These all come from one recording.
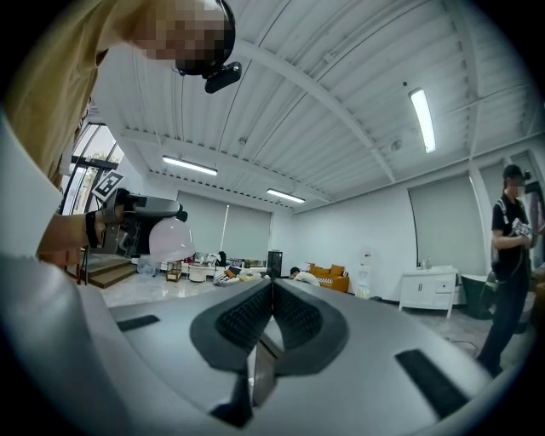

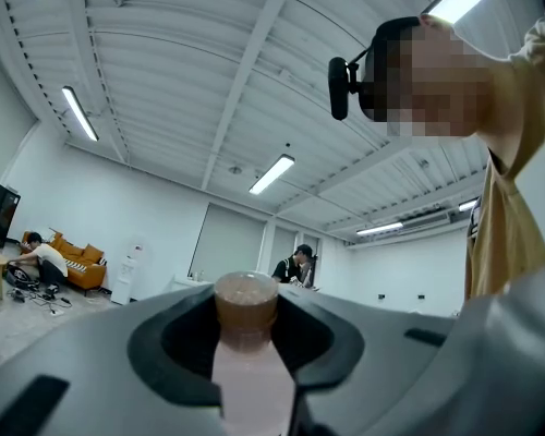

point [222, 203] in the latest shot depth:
3.6 m
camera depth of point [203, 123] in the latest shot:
1.8 m
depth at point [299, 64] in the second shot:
1.1 m
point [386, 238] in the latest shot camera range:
4.4 m
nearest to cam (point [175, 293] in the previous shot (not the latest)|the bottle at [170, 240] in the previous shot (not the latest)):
The bottle at [170, 240] in the previous shot (not the latest)
